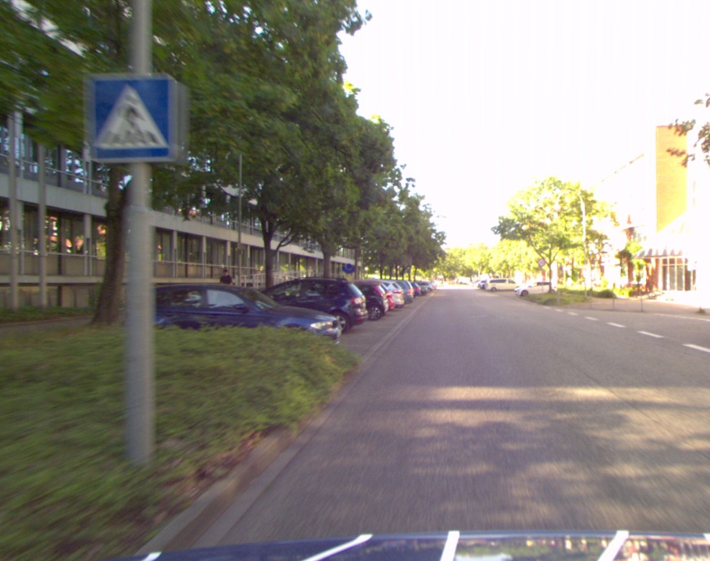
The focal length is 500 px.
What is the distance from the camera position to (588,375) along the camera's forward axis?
7.93 metres

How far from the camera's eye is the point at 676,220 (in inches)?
1524

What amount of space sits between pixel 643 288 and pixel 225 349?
149 feet

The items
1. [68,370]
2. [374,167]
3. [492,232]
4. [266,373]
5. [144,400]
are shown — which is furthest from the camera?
[492,232]

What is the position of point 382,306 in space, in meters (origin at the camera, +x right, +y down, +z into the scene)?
(1.24, 0.97, 18.89)

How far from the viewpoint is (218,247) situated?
41.8 m

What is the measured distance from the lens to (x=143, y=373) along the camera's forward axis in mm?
6317

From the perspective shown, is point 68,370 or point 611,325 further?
point 611,325

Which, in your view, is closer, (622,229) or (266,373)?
(266,373)

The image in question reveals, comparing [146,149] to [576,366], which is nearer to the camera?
[146,149]

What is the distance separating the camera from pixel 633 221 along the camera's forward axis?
4499cm

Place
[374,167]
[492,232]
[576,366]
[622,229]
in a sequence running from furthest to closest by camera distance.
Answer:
1. [622,229]
2. [492,232]
3. [374,167]
4. [576,366]

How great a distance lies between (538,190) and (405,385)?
33932mm

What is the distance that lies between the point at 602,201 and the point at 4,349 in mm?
46870

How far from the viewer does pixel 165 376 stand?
6026 millimetres

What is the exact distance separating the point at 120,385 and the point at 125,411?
677 mm

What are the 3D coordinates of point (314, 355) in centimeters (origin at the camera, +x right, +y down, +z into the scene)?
(-48, 109, 754)

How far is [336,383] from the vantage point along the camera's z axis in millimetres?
7384

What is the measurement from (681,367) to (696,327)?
990cm

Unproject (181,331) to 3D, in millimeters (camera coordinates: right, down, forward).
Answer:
(-3095, 962, 10270)

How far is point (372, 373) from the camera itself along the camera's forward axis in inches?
370

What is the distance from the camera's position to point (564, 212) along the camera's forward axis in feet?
122

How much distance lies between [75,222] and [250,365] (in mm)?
23751
